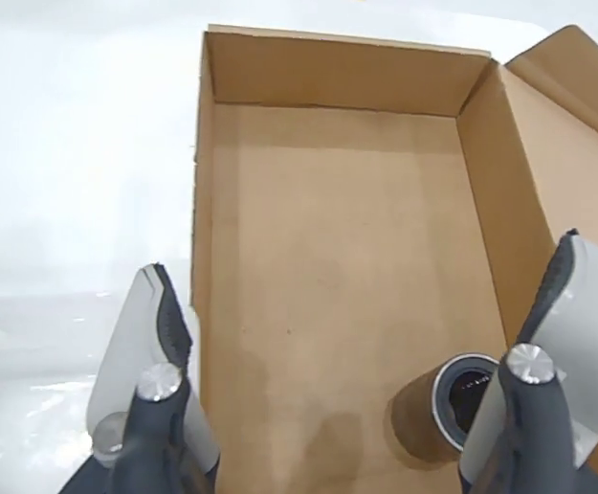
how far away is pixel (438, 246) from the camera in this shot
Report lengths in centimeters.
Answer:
Roughly 33.2 centimeters.
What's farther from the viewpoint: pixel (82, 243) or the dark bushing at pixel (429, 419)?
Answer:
Pixel (82, 243) is the more distant one.
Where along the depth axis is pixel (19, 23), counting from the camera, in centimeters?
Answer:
Depth: 38.9 centimeters.
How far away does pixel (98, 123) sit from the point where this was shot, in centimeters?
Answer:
Pixel (98, 123) sits about 35.7 centimeters away.
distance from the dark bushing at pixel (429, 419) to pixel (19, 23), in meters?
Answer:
Around 0.425 meters.
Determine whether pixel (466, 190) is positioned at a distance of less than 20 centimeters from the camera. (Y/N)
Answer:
N
